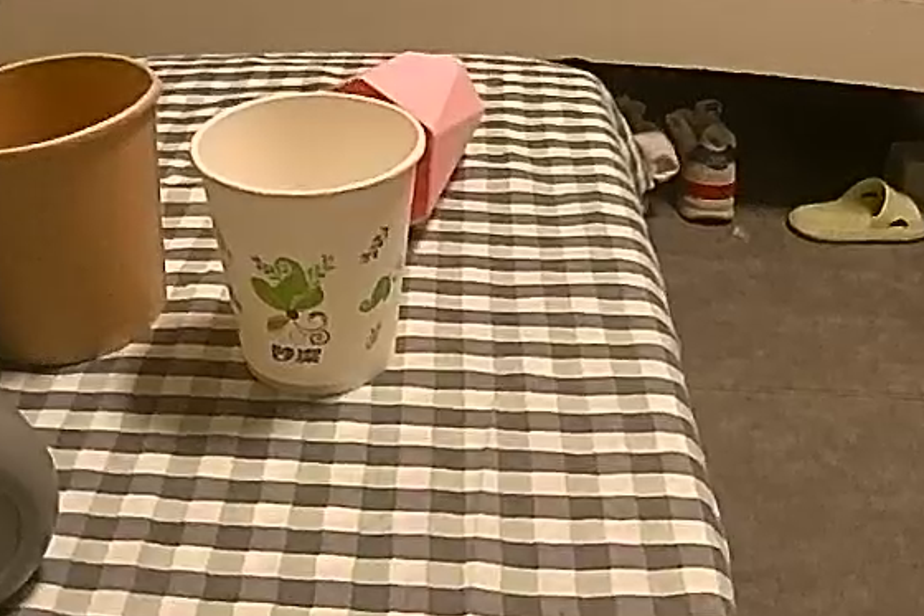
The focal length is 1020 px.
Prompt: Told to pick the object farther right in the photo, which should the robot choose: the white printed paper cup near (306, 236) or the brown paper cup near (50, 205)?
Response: the white printed paper cup

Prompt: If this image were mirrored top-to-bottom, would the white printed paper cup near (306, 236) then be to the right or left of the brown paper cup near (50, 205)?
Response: right

